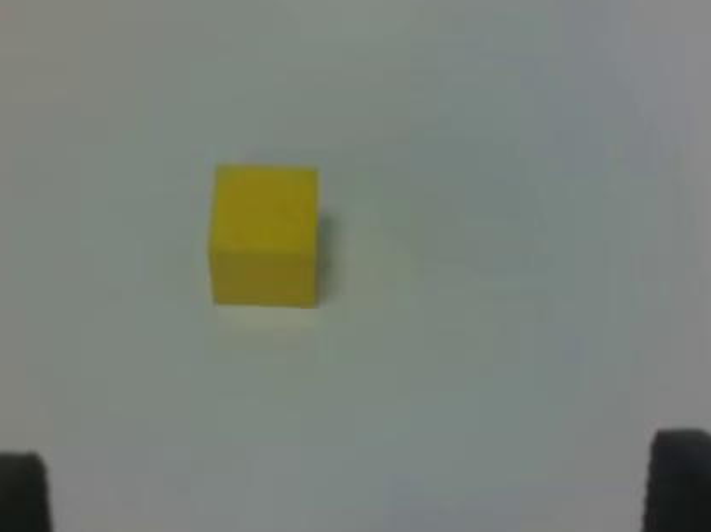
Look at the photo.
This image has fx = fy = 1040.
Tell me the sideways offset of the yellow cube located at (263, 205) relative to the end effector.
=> left 1.0 cm
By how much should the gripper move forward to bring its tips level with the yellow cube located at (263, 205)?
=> 26.5 cm
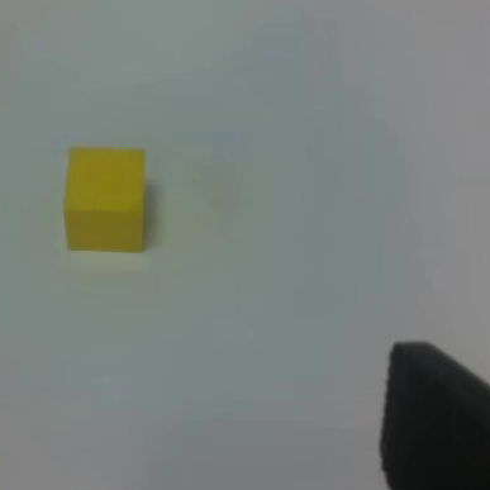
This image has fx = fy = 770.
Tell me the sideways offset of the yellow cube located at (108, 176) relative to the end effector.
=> left 0.8 cm
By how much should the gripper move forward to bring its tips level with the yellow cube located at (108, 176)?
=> 26.5 cm
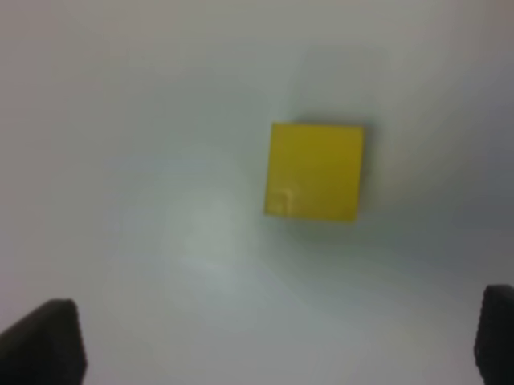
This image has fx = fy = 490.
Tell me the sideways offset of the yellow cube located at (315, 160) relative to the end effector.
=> right 2.5 cm
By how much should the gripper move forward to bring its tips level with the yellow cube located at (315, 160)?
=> 9.8 cm
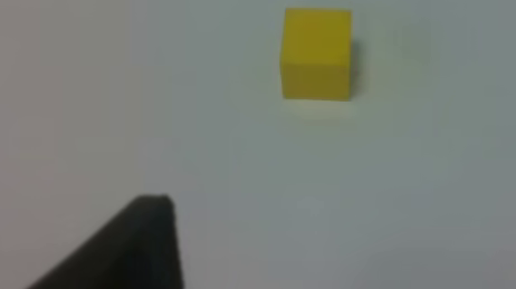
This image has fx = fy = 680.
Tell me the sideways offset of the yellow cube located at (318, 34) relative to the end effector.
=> left 0.8 cm
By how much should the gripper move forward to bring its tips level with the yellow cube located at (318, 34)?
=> 26.5 cm
